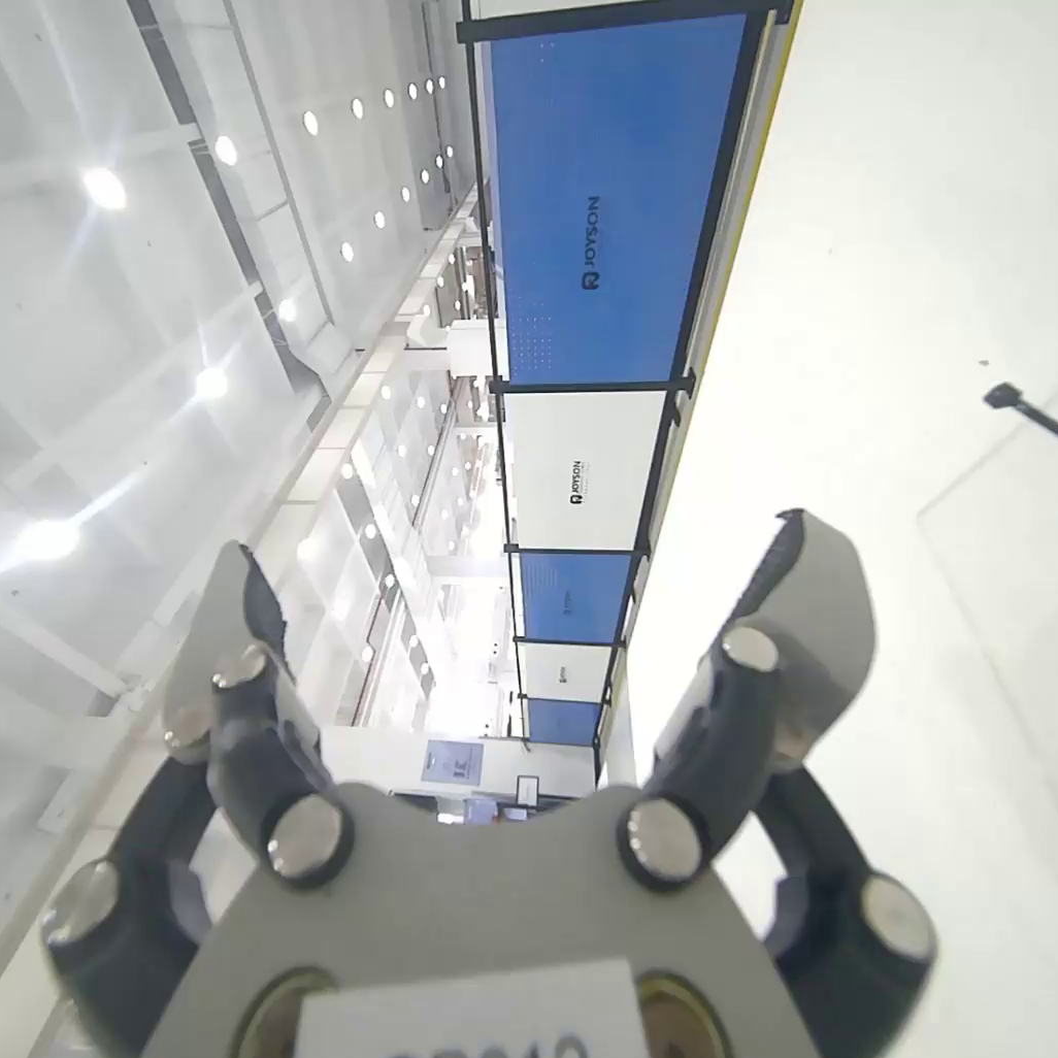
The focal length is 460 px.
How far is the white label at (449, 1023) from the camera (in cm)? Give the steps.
Actual size ≈ 3.3 cm
Opposite edges: (300, 1023), (640, 1023)
Size in the image = 640 - 300 = 340 px
Depth = focal length · actual size / size in the image = 460 · 3.3 / 340 = 4.5 cm
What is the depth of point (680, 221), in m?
1.628
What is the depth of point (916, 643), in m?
0.185
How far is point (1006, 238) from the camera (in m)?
0.146
